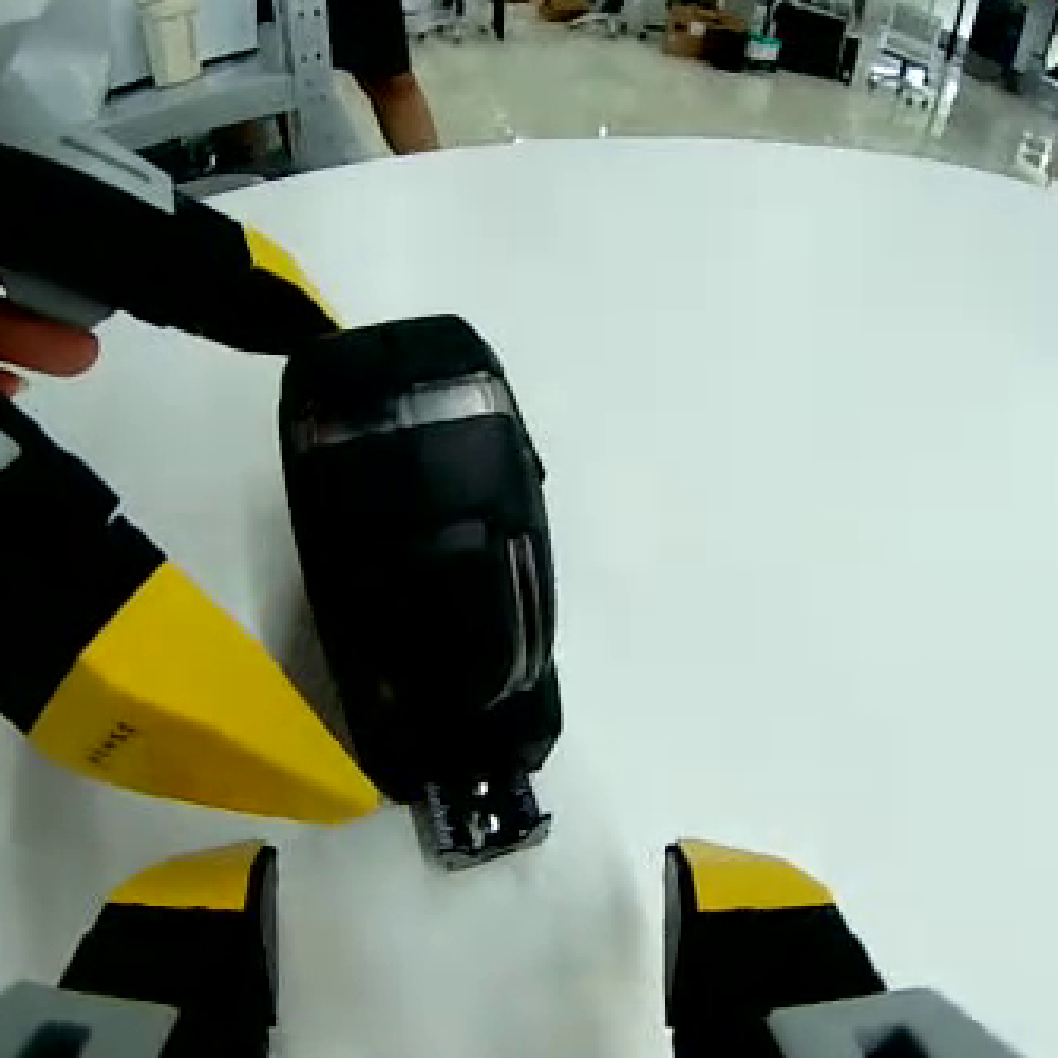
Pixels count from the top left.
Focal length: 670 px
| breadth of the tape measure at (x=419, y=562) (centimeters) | 4.2 |
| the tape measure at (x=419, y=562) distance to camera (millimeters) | 110 |
